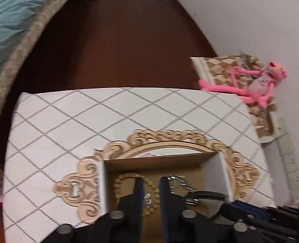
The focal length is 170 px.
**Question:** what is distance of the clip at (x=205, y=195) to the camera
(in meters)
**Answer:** 0.229 meters.

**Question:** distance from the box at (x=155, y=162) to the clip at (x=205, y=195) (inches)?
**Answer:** 3.7 inches.

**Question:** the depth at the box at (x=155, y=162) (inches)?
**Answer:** 9.4 inches.

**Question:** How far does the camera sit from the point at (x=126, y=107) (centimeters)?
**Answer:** 33.1 centimeters.

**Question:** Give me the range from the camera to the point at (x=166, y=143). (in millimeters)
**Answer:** 308 millimeters.

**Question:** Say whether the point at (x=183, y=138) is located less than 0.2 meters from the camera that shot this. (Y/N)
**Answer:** N.

